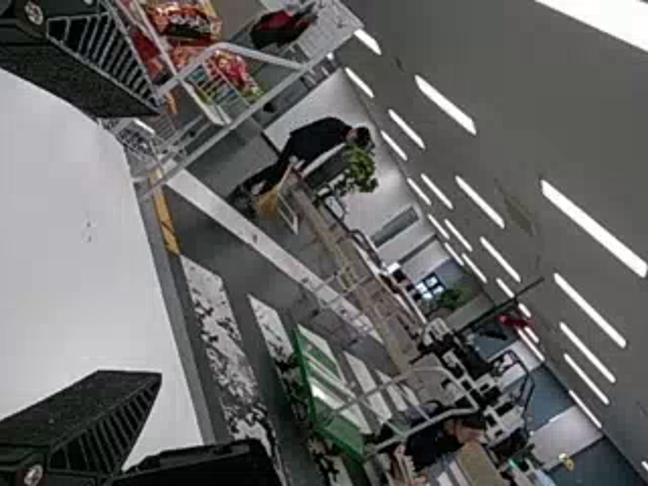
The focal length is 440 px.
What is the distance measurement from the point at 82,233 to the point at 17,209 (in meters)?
0.10

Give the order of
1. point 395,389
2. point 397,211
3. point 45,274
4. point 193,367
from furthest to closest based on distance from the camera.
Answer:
point 397,211 > point 395,389 > point 193,367 > point 45,274

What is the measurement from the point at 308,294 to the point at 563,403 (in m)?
10.13

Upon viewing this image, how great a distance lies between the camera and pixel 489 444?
812.4cm

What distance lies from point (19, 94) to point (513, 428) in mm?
9865

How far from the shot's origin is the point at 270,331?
322.4cm

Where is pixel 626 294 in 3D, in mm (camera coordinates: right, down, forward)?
(3179, 543, 4596)

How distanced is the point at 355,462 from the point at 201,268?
169.3 centimetres

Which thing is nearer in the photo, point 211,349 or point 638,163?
point 211,349

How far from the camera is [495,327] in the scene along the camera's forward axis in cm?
670.3

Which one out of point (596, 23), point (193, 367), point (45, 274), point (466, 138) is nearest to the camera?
point (45, 274)

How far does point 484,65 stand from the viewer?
410.5 centimetres

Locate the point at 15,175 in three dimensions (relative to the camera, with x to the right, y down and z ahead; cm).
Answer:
(-44.7, -9.8, 63.0)

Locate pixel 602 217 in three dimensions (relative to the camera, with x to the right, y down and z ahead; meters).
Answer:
(2.517, -0.230, 3.958)

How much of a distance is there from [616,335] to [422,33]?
451.6cm

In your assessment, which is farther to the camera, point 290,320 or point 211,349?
point 290,320

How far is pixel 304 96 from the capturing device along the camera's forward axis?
9.11 metres

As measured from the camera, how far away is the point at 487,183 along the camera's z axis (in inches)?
253.53

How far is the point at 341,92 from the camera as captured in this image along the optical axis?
9.14 metres

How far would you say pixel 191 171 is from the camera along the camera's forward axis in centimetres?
403.9

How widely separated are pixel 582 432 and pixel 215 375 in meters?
12.45

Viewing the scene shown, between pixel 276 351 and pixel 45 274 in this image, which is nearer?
pixel 45 274

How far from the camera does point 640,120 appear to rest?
2651 millimetres
